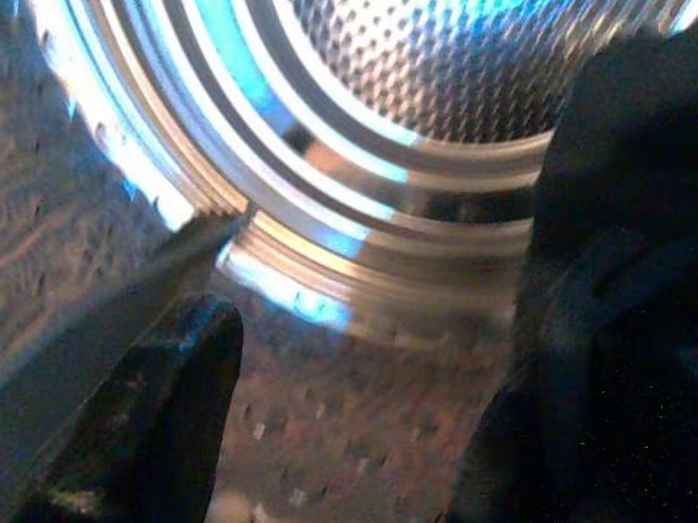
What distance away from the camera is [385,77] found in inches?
16.98

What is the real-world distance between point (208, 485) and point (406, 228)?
14.31 inches

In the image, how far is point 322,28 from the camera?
1.402ft

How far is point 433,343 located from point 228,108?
0.235 meters

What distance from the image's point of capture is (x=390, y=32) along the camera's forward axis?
1.384 ft

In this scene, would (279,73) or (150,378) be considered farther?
(279,73)

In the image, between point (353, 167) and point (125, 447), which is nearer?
point (125, 447)

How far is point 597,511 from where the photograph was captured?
0.069m

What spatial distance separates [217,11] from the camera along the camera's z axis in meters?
0.407

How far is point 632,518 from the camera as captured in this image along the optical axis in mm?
68

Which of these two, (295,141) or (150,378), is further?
(295,141)

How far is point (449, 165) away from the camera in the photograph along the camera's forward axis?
435 millimetres

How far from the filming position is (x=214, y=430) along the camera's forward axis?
0.268ft

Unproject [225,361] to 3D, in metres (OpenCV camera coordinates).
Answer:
(-0.020, 0.016, 0.088)

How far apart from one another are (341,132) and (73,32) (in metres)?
0.195

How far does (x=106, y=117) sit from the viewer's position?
1.221 feet

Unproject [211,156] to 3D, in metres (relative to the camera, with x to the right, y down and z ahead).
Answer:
(-0.104, -0.080, 0.412)

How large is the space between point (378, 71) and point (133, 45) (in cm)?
18.0

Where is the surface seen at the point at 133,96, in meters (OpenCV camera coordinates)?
(-0.151, -0.116, 0.384)

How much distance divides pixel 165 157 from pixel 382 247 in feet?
0.578

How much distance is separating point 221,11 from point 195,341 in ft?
1.296
